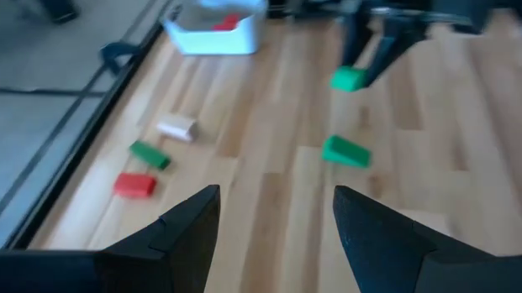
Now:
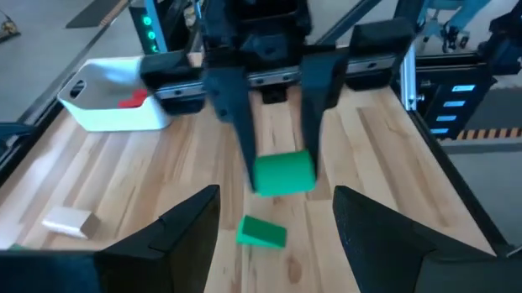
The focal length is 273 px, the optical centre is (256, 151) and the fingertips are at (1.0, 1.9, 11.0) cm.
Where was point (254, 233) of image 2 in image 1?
[340, 151]
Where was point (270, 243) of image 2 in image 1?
[354, 163]
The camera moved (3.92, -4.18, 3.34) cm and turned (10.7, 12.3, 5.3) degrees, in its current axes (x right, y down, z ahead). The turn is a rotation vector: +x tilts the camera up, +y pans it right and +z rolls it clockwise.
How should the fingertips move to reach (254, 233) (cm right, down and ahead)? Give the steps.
Same point in image 1: (340, 151)
Lens distortion: small
With the camera's turn undone = (340, 151) rotated by (-10.7, -12.3, -5.3) degrees = (282, 197)
Shift in y = 197 - 233 = -36 px
Pixels from centre = 197 - 151 = 46 px
Depth = (focal length * move down - pixels from centre * move ahead) / shift = (273 * (-4.18) - 46 * 3.34) / (-36) = (-1141.14 - 153.64) / (-36) = -1294.78 / (-36) = 36.0 cm
Right of the camera = (x - centre x) * depth / focal length = (254 - 256) * 36.0 / 273 = -0.3 cm
Down from the camera = (y - centre y) * depth / focal length = (233 - 151) * 36.0 / 273 = 10.8 cm
Offset = (right, down, depth) - fingertips = (-0.3, 10.8, 36.0) - (1.0, 1.9, 11.0) = (-1.3, 8.9, 25.0) cm
Between the fingers? no
